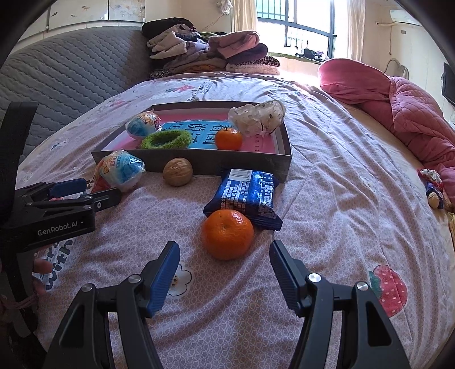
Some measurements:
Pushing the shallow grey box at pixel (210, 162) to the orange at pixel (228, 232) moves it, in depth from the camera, closer
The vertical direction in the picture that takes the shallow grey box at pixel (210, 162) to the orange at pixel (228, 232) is down.
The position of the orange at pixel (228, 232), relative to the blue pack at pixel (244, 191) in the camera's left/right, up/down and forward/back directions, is 15 mm to the left, 30 mm down and 34 mm back.
